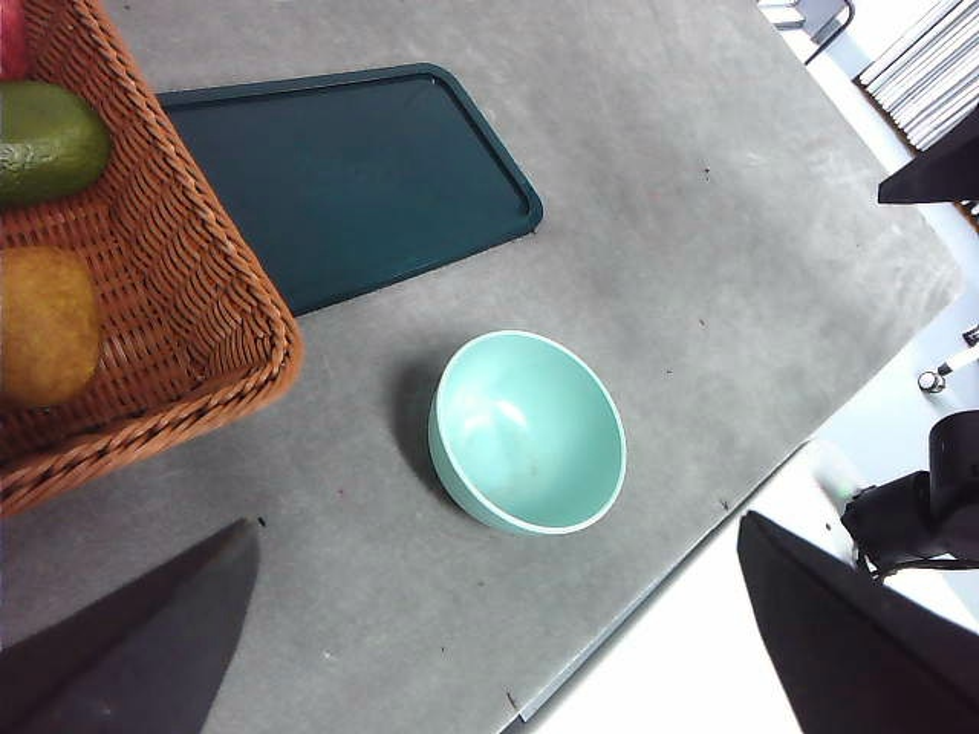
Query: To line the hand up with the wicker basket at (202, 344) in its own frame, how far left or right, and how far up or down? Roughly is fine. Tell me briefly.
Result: You'd move 15 cm to the left and 4 cm down.
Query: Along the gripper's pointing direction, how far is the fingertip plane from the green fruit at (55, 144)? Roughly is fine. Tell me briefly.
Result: 24 cm forward.
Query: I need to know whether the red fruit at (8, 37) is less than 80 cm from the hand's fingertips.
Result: yep
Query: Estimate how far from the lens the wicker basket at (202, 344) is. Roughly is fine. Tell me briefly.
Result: Estimated at 35 cm.
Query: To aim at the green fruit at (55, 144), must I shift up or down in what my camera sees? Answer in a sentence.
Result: Shift up, then it points at the green fruit at (55, 144).
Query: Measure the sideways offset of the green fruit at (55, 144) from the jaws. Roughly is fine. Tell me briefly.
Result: From here, 21 cm to the left.
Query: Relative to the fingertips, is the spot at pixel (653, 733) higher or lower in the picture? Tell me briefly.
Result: The spot at pixel (653, 733) is lower in the picture.
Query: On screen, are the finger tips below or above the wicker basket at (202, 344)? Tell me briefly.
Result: The finger tips appear below the wicker basket at (202, 344) in the picture.
